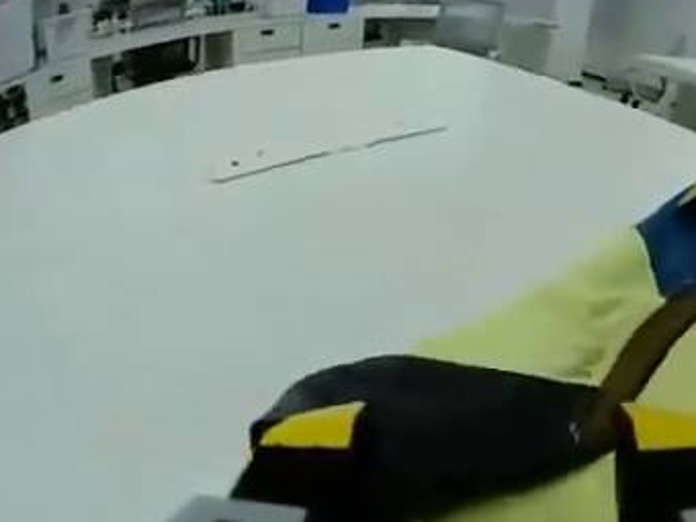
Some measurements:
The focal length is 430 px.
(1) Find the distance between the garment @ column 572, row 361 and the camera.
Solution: 19.8 centimetres.
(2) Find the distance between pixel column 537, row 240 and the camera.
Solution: 31.5 centimetres.
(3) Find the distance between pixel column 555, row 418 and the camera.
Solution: 17.1 centimetres.
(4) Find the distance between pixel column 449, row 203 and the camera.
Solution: 36.9 centimetres.
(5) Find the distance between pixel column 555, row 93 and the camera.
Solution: 72.1 centimetres.
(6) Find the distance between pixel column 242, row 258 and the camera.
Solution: 31.9 centimetres.
